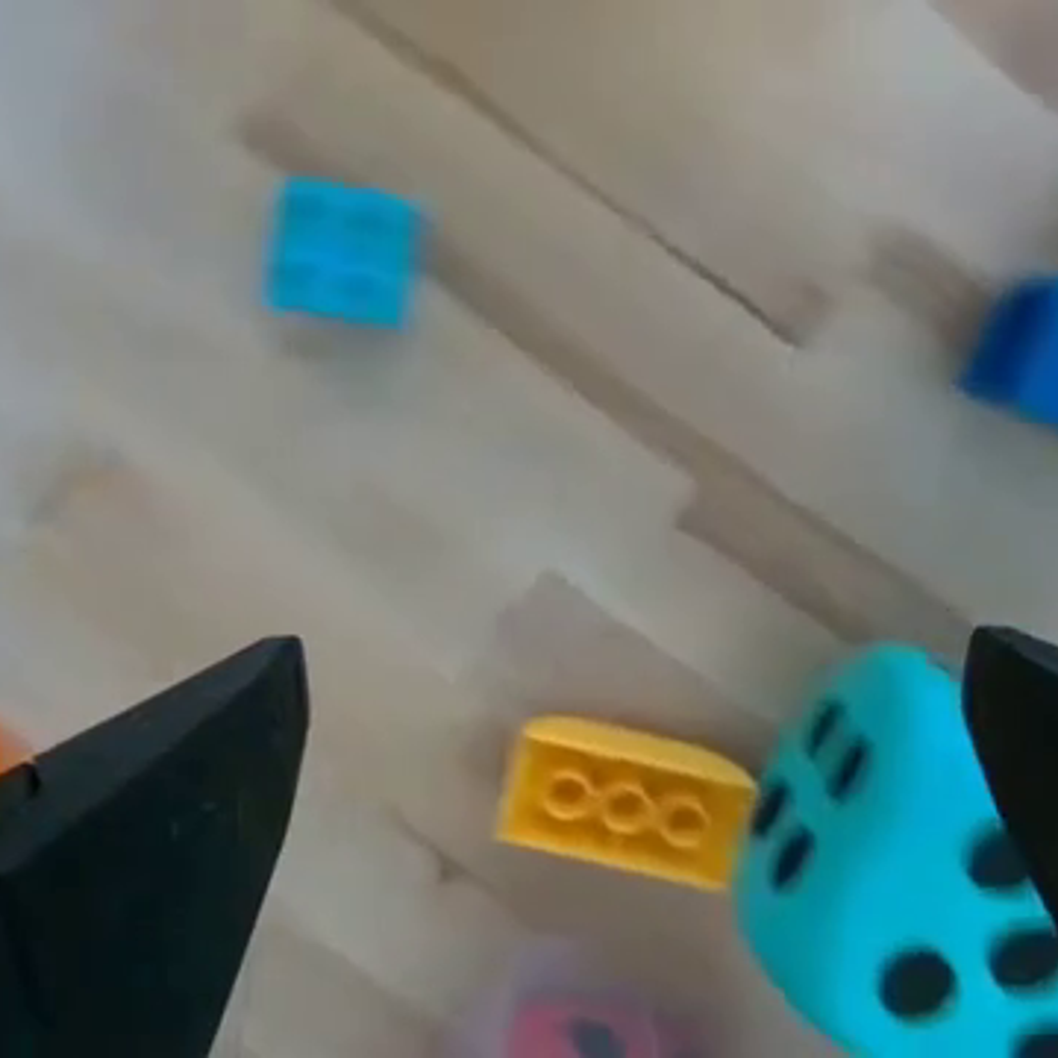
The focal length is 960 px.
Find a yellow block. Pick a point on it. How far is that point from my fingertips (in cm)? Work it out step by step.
Where the fingertips would meet: at (661, 688), depth ≈ 10.9 cm
Yellow block: at (627, 794), depth ≈ 26.1 cm
Ahead = object depth − fingertip depth = 26.1 − 10.9 = 15.2 cm
Right of the fingertips ≈ 0.5 cm
Down from the fingertips ≈ 5.5 cm
Total distance = √(ahead² + right² + down²) = √(15.2² + 0.5² + 5.5²) = 16.2 cm
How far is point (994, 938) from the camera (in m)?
0.199
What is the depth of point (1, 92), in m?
0.252
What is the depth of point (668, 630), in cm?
27.2
